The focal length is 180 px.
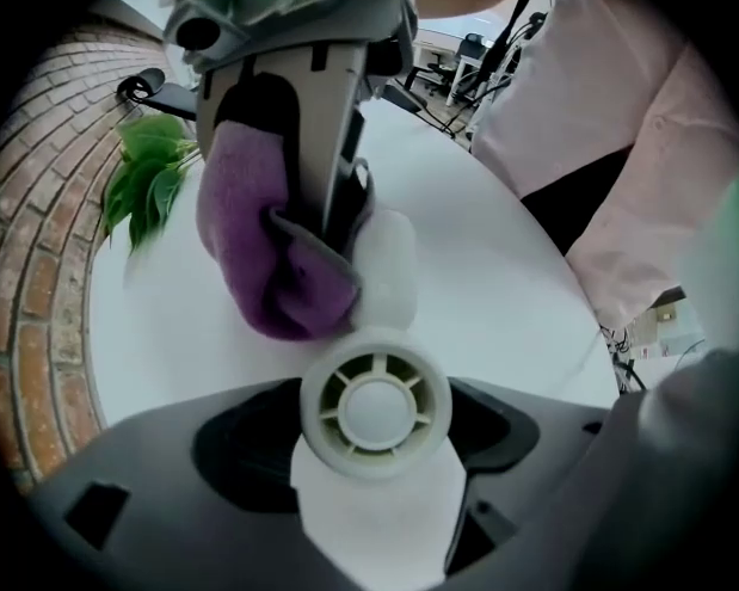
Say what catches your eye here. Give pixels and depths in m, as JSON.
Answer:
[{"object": "fan", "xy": [375, 407], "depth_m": 0.077}]

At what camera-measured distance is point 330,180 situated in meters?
0.074

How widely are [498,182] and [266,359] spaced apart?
304mm

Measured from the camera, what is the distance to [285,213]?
7.4 cm

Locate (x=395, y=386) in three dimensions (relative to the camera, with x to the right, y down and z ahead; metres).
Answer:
(0.012, 0.043, 0.080)

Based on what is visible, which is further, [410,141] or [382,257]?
[410,141]

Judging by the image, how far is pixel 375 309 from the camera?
99 mm

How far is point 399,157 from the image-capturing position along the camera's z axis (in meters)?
0.164

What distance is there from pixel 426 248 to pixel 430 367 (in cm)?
9.4

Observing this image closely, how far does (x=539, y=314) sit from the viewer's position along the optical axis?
133mm

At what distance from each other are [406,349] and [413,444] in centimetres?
5.2

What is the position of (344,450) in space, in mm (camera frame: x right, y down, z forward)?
(-13, 79, 74)

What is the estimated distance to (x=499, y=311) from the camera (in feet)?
0.429

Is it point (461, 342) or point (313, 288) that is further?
point (461, 342)

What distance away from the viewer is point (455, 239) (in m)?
0.144

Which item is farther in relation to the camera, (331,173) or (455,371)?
(455,371)

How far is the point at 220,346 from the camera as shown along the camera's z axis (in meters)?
0.110

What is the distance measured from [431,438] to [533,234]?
227 millimetres
